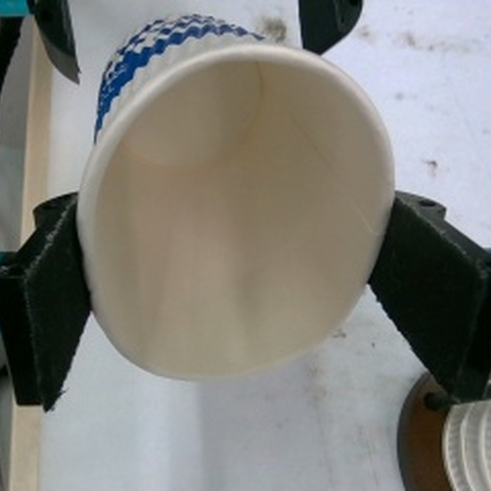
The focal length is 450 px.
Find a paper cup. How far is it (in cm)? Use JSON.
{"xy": [236, 197], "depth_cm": 15.3}
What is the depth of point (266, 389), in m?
0.23
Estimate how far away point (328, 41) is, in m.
0.15
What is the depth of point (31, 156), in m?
0.28
